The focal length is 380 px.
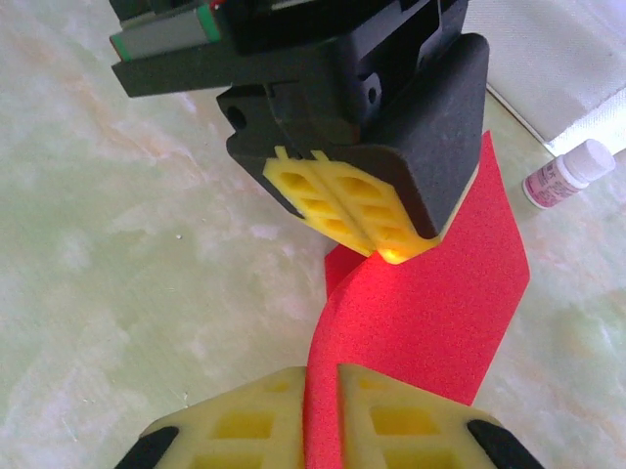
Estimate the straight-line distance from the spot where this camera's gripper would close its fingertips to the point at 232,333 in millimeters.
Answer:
73

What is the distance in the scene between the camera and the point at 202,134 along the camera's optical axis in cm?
19.5

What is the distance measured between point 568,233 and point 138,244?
0.963 ft

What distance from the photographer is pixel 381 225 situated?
0.334 ft

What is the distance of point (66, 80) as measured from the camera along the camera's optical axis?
0.587 feet

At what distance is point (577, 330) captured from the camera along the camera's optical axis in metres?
0.239

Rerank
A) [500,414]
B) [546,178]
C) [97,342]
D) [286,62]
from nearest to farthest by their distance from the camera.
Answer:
[286,62], [97,342], [500,414], [546,178]

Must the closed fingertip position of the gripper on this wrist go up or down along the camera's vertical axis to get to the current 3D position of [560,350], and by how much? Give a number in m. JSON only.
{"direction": "down", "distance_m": 0.033}

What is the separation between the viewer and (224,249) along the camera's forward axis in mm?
172

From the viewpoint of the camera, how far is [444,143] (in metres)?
0.085

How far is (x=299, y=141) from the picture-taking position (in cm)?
8.1

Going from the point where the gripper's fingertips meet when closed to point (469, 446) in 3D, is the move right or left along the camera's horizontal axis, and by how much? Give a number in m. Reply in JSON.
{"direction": "right", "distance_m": 0.022}

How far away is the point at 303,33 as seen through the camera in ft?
0.216

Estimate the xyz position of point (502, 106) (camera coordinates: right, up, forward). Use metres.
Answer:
(0.163, 0.113, 0.331)

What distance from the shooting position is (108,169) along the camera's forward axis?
0.167m

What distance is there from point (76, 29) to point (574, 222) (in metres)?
0.354

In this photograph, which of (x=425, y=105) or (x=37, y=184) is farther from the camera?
(x=37, y=184)

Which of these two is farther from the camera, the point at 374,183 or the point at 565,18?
the point at 565,18

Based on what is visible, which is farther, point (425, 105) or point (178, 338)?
point (178, 338)

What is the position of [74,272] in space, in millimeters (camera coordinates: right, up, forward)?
(-92, -14, 144)

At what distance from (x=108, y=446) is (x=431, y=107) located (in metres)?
0.141

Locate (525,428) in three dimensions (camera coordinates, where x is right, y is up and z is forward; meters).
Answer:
(0.107, -0.098, 0.191)

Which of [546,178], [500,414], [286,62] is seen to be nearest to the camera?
[286,62]

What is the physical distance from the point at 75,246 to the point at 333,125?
12.6 cm

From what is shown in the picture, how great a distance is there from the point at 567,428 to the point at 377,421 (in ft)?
0.632

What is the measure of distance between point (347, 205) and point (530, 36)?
285 millimetres

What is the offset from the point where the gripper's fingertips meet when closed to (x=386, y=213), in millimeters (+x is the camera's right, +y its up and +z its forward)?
(16, 42, 3)
